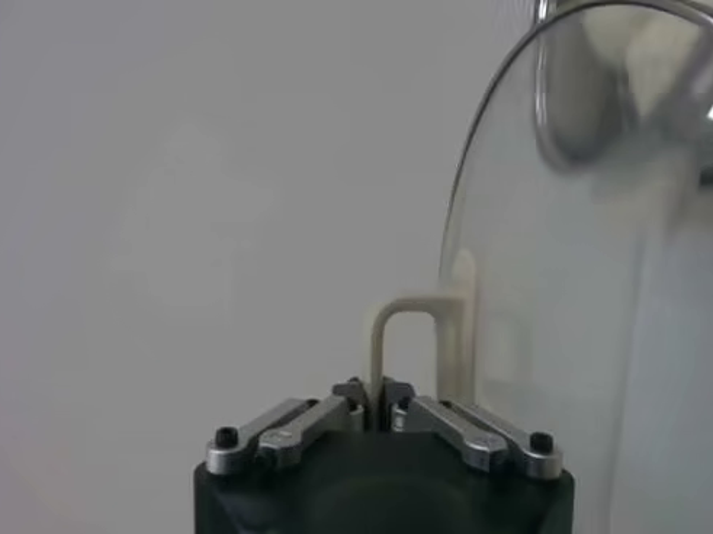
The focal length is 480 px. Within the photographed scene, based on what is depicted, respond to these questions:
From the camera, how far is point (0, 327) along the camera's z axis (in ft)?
2.046

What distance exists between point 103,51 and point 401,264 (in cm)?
46.5

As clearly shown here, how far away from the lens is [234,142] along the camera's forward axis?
23.69 inches

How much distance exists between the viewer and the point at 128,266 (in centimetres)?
61.4

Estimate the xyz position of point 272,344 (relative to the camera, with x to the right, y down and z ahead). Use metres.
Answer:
(-0.108, 0.099, 0.610)

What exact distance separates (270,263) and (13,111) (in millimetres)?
387

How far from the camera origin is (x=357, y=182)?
599 mm

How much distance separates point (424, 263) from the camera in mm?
597

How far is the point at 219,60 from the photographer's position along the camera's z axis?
59.5 centimetres

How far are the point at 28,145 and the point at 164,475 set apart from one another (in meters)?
0.464

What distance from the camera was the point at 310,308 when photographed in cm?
60.6

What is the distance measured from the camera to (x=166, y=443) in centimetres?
62.0

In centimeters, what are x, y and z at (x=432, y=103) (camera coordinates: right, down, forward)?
(9.3, -20.1, 59.0)

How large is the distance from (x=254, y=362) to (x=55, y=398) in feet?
0.897

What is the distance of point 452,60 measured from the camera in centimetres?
58.6

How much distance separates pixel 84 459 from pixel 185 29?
0.573m

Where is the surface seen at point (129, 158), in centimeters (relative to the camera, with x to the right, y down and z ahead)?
(-29.1, -13.9, 60.8)

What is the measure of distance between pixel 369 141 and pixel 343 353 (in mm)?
267
